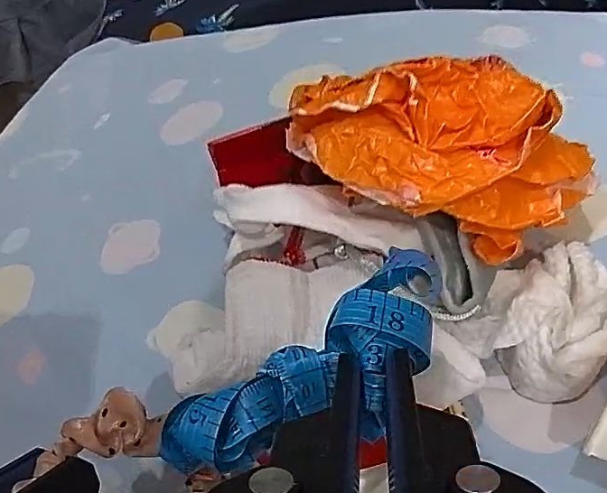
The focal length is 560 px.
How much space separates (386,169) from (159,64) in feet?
1.151

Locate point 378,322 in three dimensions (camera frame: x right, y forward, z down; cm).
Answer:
(1.8, 13.5, 1.9)

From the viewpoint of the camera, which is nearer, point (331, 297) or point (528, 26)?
point (331, 297)

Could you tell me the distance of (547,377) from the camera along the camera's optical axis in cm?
18.4

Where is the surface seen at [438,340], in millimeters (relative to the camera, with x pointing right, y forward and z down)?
(44, 179, 31)

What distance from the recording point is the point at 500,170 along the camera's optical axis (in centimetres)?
16.8

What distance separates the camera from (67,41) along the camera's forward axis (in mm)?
839

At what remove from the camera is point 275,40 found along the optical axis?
0.435 metres

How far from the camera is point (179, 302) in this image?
0.270 m

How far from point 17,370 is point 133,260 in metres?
0.089

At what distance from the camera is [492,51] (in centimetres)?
35.5

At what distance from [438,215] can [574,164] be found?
56mm

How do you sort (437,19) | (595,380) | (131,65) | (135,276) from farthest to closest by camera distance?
(131,65) → (437,19) → (135,276) → (595,380)

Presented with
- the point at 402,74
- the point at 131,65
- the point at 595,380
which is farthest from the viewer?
the point at 131,65

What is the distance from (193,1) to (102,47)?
14.2cm

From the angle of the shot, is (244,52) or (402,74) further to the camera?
(244,52)

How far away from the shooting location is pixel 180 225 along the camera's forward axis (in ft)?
1.009

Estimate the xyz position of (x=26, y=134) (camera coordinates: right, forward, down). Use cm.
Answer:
(-24.9, 44.9, -9.7)

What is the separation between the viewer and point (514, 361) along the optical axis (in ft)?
0.644

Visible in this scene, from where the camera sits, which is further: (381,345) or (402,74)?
(402,74)

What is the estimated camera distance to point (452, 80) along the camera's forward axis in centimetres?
18.3

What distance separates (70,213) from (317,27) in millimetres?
242

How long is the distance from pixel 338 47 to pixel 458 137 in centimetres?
25.2
